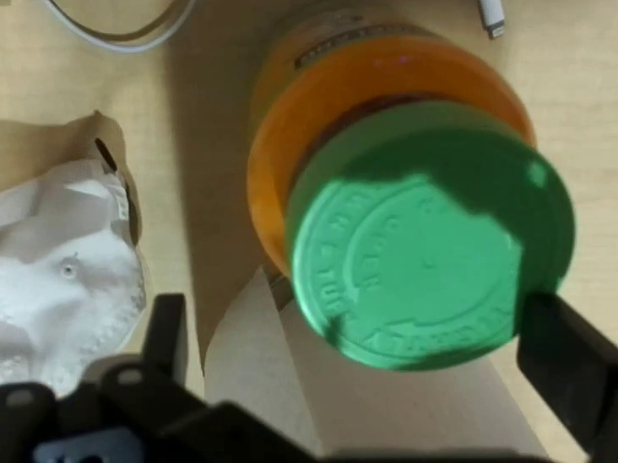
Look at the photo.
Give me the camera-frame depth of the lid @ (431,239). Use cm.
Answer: approx. 15 cm
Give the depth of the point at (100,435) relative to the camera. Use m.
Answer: approx. 0.11 m
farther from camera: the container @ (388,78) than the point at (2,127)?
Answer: no
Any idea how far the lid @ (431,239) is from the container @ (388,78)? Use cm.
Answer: approx. 6 cm
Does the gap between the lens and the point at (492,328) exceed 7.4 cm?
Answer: yes
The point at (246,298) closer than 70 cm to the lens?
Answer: yes
